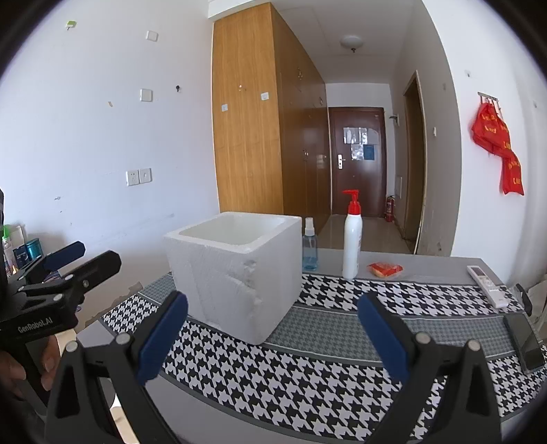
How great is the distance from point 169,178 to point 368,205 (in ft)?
11.20

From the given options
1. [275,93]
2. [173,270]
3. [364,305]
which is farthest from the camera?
[275,93]

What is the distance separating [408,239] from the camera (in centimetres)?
249.5

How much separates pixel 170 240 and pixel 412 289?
48.7cm

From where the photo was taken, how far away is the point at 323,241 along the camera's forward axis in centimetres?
267.5

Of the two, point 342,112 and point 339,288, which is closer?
point 339,288

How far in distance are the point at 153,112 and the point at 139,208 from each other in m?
0.62

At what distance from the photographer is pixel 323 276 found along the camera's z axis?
0.48 meters

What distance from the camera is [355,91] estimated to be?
3.17 metres

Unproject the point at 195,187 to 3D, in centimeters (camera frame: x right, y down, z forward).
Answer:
(-59.0, -26.3, 152.1)

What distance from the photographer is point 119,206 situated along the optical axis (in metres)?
0.95

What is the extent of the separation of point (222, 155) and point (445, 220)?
183.9 cm

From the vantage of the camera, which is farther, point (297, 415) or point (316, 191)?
point (316, 191)

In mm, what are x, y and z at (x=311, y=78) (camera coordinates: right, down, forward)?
(497, -1908, 2323)

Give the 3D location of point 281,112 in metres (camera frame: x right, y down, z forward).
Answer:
(0.059, -0.823, 1.454)

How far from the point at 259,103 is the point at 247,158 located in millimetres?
441

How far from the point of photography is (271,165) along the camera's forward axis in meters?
1.54

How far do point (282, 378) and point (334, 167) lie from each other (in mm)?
3877

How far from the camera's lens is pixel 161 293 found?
429mm

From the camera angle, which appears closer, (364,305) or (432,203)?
(364,305)

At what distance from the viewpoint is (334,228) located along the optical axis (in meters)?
3.16

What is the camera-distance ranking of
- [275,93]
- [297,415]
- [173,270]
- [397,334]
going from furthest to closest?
[275,93] > [173,270] > [297,415] > [397,334]

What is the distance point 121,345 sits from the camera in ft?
0.18
